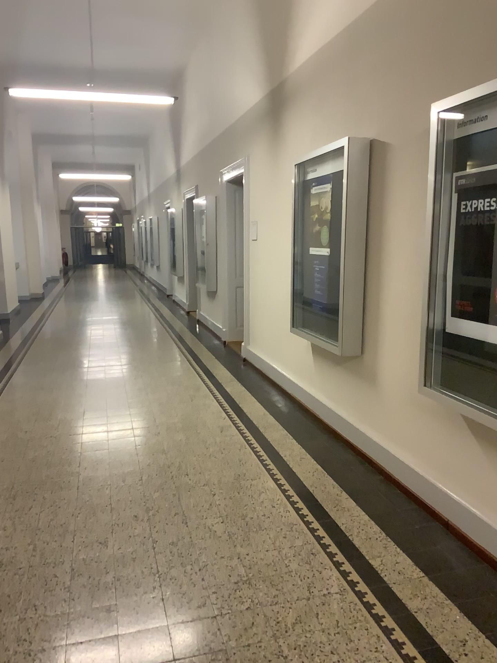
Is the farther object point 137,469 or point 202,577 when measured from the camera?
point 137,469

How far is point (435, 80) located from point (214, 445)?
2806mm

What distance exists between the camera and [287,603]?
7.77 ft

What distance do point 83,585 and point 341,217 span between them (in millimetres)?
2818

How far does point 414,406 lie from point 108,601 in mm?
1988

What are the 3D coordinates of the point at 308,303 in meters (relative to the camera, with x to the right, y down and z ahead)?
(0.51, -0.18, 4.58)

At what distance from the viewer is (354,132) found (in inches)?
150

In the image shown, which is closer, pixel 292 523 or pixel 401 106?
pixel 292 523

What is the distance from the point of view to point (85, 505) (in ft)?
10.5

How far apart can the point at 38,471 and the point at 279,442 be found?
5.57 ft

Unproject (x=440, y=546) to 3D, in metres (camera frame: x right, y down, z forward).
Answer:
(0.97, 1.12, 2.77)

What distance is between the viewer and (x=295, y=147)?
484 centimetres

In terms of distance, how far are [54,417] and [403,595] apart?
3.35 m

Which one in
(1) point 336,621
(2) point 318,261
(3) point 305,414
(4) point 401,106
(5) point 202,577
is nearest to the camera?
(1) point 336,621

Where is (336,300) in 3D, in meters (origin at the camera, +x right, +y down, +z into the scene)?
(0.66, -0.18, 4.08)

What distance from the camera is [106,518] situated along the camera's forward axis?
10.1 feet

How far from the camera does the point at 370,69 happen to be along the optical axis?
364 centimetres

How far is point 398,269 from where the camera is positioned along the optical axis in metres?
3.42

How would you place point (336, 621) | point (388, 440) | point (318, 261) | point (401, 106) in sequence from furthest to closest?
point (318, 261), point (388, 440), point (401, 106), point (336, 621)

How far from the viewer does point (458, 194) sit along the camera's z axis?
271 cm

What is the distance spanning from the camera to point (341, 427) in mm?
4297

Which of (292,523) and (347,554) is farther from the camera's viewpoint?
(292,523)

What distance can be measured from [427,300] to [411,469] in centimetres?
102
